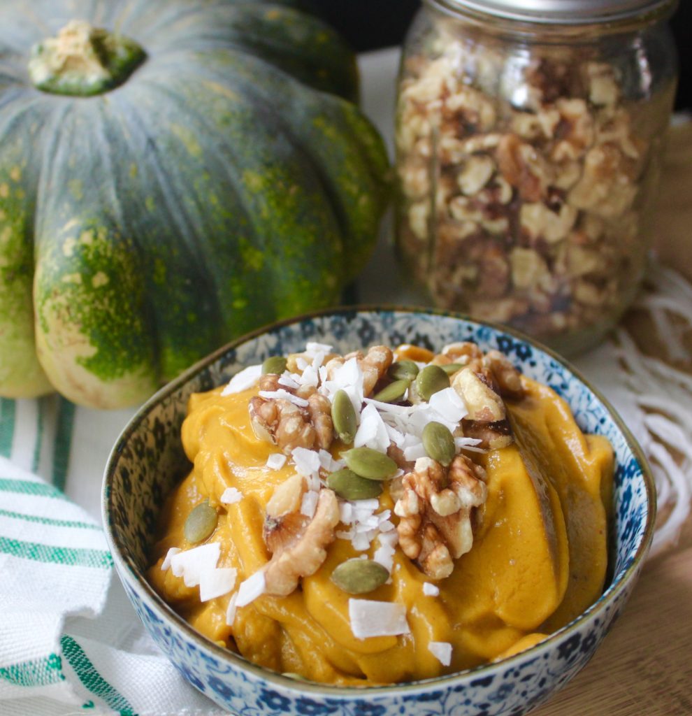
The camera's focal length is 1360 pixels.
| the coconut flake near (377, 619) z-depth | 29 centimeters |
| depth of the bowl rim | 28 centimeters |
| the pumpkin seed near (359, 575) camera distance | 29 centimeters |
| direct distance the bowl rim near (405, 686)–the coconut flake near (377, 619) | 2 centimeters |
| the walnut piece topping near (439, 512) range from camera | 30 centimeters |
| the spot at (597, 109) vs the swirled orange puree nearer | the swirled orange puree |
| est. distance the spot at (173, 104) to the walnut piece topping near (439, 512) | 19 centimeters |
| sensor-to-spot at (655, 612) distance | 36 centimeters |
